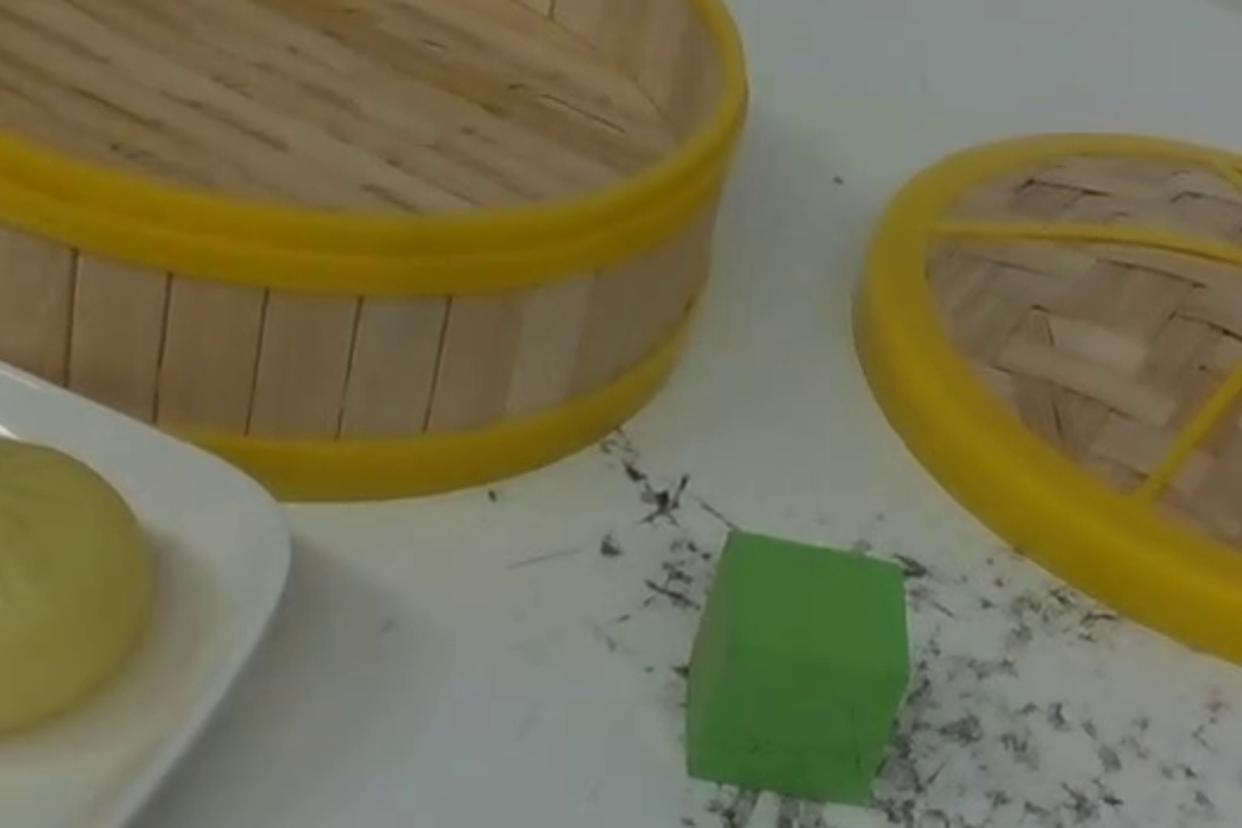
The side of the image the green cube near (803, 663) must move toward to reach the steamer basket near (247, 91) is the left.
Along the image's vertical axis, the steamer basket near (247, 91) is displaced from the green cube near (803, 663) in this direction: up.
